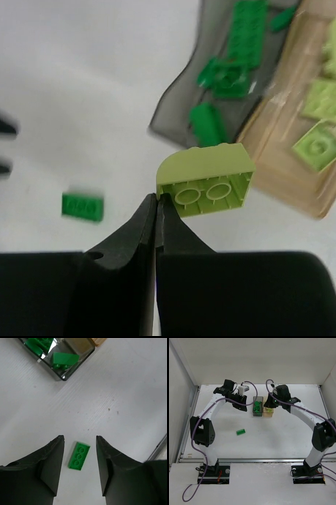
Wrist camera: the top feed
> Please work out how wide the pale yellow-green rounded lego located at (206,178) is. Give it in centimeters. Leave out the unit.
5
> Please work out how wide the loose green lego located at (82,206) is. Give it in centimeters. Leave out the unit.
3
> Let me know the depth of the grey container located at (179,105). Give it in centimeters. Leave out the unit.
32
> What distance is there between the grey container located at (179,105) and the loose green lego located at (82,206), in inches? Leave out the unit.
7
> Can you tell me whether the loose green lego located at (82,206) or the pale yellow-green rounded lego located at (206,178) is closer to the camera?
pale yellow-green rounded lego
